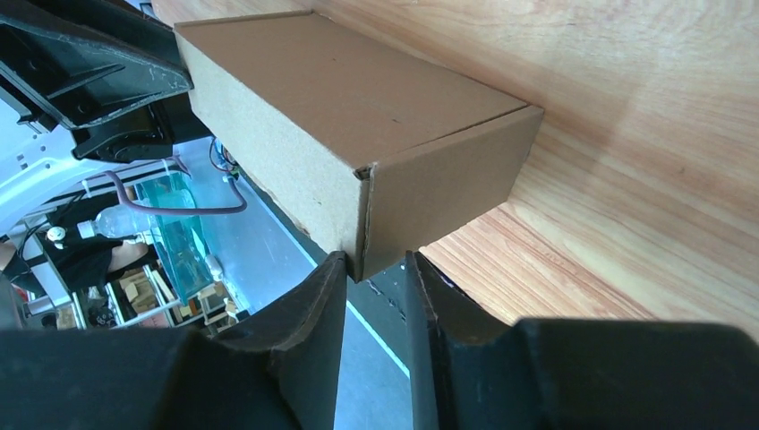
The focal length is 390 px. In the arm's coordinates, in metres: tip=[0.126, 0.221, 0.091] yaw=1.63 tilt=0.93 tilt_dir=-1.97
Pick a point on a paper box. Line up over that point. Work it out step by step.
Paper box: pixel (358, 98)
Going straight down, the gripper lands at: (492, 195)
Error right in the picture ≈ -0.028 m
Error up in the picture ≈ 0.054 m
Picture right, in the arm's axes = (cos(yaw), sin(yaw)) = (cos(1.63), sin(1.63)) = (-0.059, 0.998)
Picture up, in the arm's axes = (-sin(yaw), cos(yaw)) = (-0.998, -0.059)
Move = error right * picture right + error up * picture up = -0.028 * (-0.059, 0.998) + 0.054 * (-0.998, -0.059) = (-0.052, -0.031) m
Target = tip + move = (0.126, 0.221) + (-0.052, -0.031) = (0.074, 0.190) m
Length of the move = sqrt((-0.052)^2 + (-0.031)^2) = 0.061 m
Lined up already (within 0.02 m)? 0.061 >= 0.02, so no
